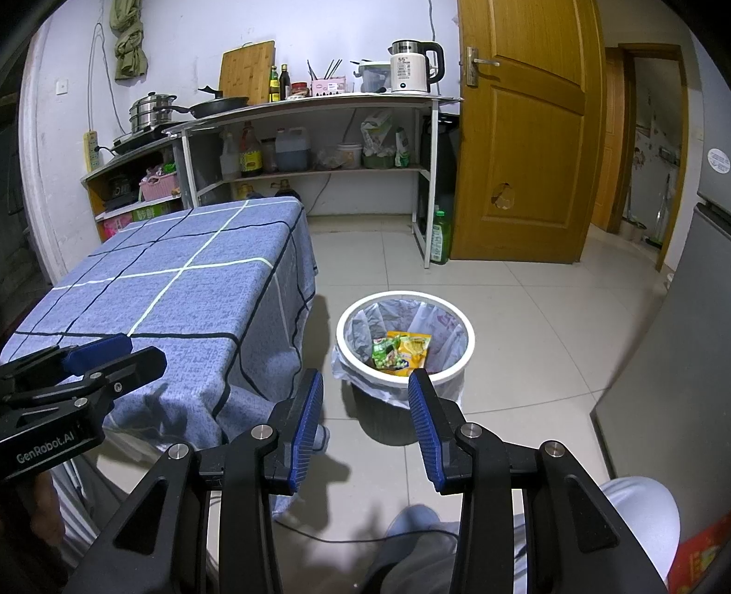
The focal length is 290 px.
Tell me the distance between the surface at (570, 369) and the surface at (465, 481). approximately 0.909 m
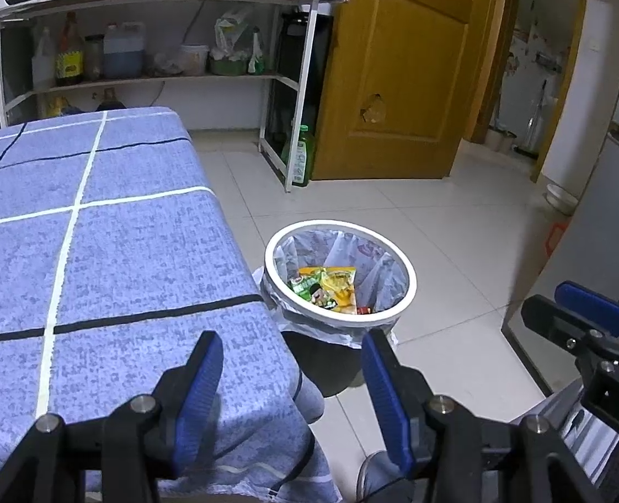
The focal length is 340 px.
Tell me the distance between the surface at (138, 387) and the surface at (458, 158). approximately 2.320 m
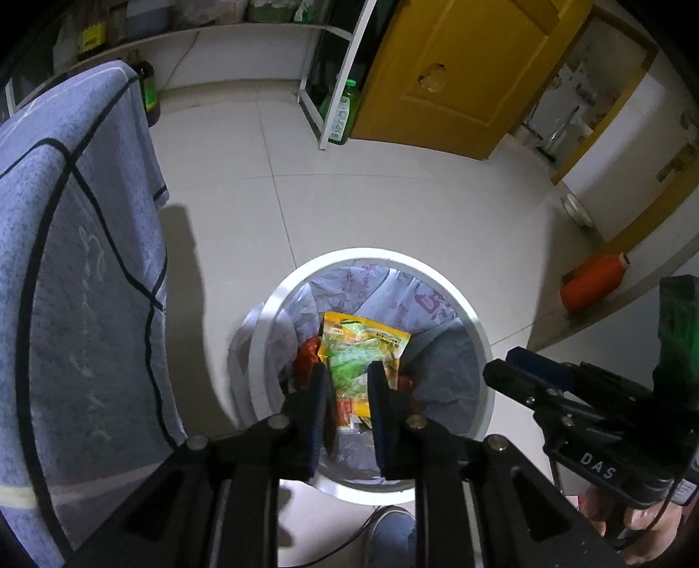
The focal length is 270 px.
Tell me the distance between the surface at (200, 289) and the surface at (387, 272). approximately 0.374 m
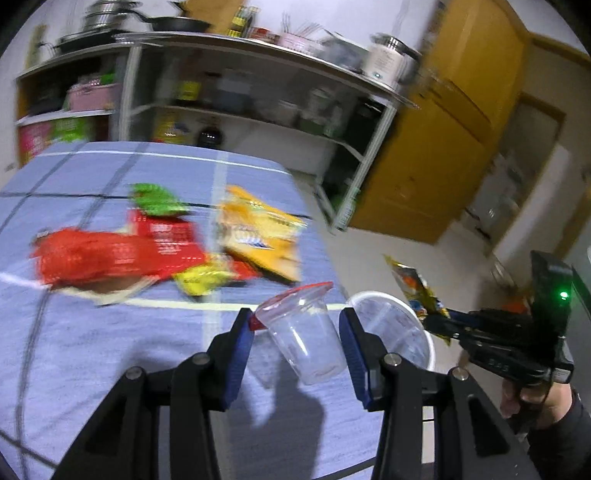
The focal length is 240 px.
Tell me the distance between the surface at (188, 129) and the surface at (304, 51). approximately 0.671 m
